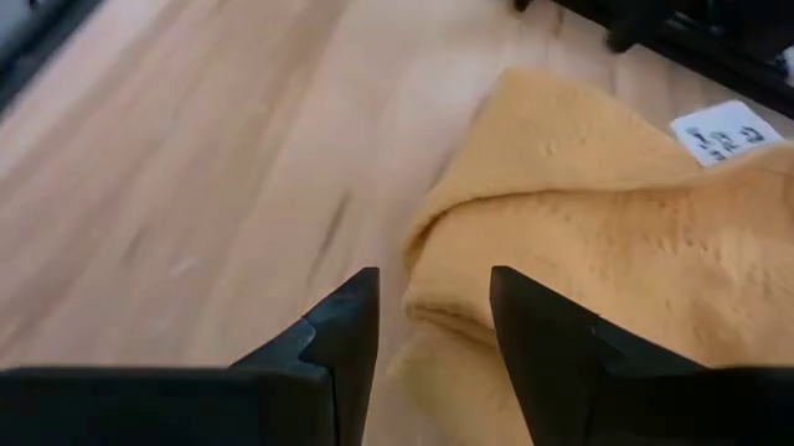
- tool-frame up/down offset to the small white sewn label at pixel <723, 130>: 20 mm up.
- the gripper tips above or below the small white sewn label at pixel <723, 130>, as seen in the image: Below.
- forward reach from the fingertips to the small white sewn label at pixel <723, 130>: 178 mm.
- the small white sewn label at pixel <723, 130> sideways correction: 211 mm right.
